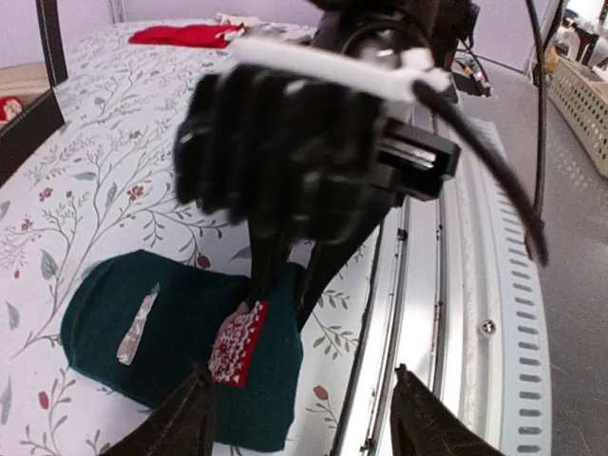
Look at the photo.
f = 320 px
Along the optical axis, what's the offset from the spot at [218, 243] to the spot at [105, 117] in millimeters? 101
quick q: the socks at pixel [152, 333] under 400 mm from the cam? Yes
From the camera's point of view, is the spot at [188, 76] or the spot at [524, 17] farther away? spot at [524, 17]
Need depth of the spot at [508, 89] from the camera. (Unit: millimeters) 440
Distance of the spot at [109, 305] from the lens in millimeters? 162
